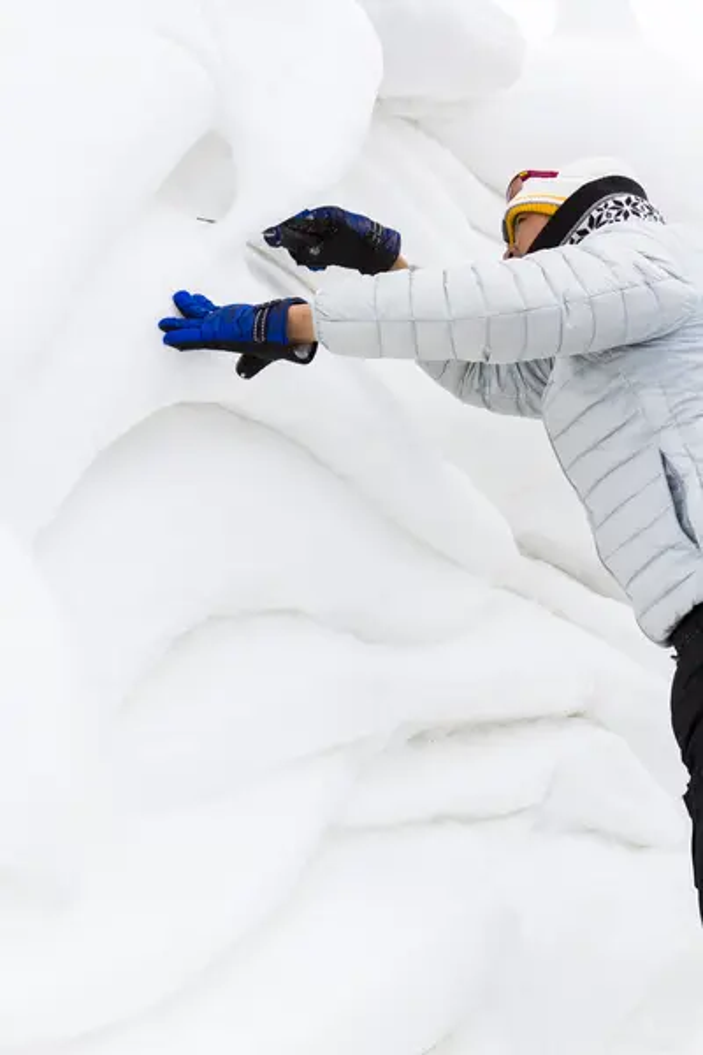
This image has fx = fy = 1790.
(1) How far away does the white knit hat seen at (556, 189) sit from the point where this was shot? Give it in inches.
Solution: Looks like 109.8 in.
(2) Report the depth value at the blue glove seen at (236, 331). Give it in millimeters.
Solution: Estimated at 2604 mm.
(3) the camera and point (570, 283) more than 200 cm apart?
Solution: yes
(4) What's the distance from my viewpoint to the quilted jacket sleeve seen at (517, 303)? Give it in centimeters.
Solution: Roughly 255.5 cm.
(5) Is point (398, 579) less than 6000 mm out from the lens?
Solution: yes
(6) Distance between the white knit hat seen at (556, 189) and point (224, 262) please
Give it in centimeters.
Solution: Straight line: 53.2 cm.
